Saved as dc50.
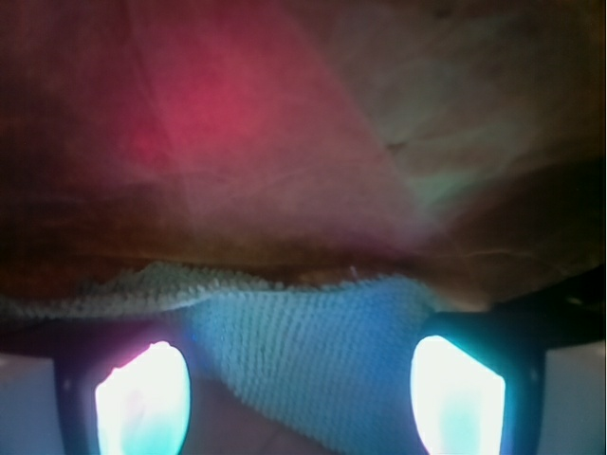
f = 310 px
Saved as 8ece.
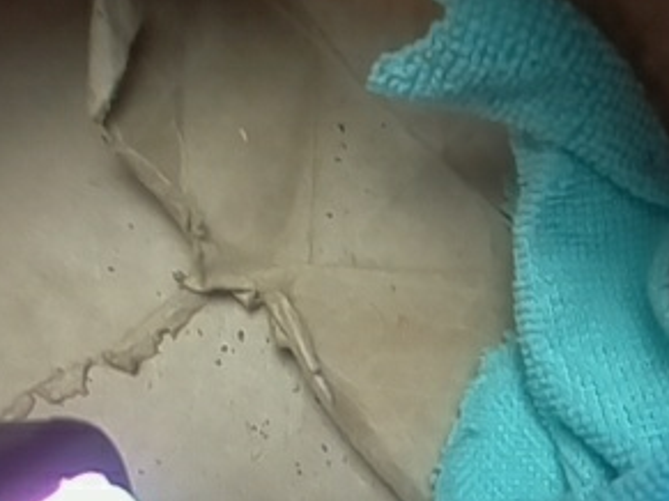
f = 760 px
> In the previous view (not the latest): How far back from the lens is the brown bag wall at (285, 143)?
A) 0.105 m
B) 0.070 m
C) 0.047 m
B)
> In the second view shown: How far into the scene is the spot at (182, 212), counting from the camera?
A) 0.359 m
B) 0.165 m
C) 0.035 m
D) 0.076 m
B)
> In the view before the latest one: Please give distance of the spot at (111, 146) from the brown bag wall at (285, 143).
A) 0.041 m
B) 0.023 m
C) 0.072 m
A)
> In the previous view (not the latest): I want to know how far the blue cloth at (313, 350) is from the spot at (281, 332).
0.010 m.
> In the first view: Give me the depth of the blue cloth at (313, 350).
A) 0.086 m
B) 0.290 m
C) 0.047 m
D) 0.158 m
A)
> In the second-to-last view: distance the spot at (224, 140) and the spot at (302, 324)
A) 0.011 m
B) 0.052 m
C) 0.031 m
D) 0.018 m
B)
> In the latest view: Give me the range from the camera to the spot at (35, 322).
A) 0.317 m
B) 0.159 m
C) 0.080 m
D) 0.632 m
B)
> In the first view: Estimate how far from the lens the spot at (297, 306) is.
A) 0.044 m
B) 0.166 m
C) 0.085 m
C)
